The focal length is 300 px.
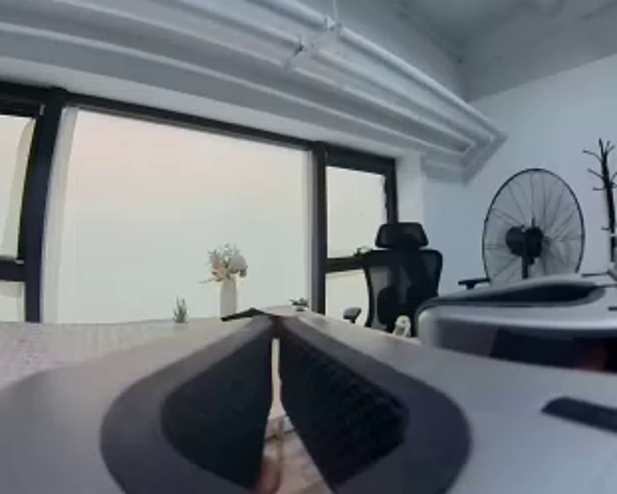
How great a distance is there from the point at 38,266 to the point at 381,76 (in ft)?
6.978

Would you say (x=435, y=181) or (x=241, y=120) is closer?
(x=241, y=120)

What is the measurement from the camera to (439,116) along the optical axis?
2.260 m

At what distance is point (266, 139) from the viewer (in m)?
1.854

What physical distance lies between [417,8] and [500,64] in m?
1.168

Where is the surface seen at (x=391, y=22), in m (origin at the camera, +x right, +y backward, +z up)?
(0.808, -2.156, 1.946)

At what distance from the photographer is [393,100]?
187.6 cm

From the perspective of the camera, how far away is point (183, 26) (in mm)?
974

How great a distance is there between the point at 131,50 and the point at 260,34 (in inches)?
24.56

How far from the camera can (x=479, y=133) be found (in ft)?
8.713

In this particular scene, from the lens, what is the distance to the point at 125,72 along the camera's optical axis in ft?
3.411

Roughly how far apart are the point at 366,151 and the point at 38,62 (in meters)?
2.273

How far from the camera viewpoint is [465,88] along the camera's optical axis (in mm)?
3006

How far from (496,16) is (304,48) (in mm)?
2787

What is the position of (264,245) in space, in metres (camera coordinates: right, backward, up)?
(-0.282, -1.955, 0.008)

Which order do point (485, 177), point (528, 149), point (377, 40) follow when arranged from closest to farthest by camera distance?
point (377, 40)
point (528, 149)
point (485, 177)

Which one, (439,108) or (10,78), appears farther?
(439,108)

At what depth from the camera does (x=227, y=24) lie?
100.6 centimetres

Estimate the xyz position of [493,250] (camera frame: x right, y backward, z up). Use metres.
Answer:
(1.163, -1.800, -0.067)

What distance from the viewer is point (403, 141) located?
236.2cm

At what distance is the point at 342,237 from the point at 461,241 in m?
1.553

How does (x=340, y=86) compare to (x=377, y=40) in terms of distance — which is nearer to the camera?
(x=340, y=86)

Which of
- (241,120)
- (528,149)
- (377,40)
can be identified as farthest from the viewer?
(528,149)
